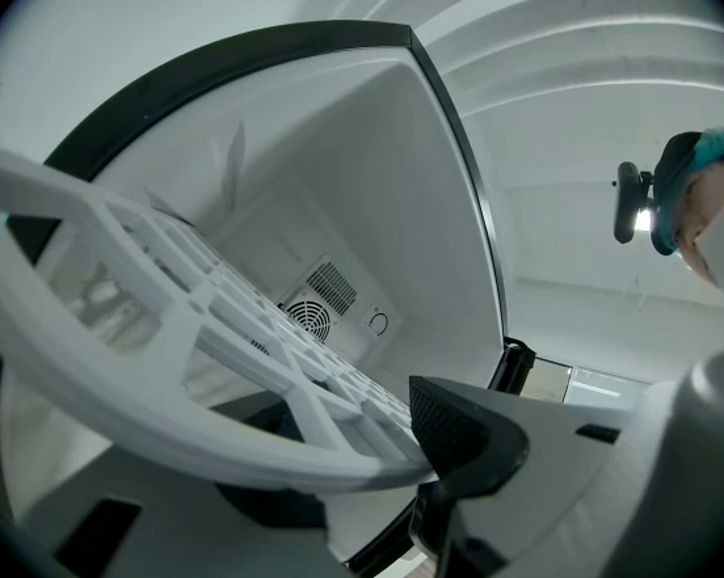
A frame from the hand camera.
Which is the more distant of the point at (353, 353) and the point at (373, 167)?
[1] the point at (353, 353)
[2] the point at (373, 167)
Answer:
1
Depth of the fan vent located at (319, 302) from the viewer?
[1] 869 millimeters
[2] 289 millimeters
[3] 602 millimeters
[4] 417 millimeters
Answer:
2
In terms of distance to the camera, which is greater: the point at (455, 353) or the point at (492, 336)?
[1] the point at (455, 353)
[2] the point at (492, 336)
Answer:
1
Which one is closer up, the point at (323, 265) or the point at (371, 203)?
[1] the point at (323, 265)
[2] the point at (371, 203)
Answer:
2
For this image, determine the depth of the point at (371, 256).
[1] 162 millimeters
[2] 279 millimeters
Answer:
2
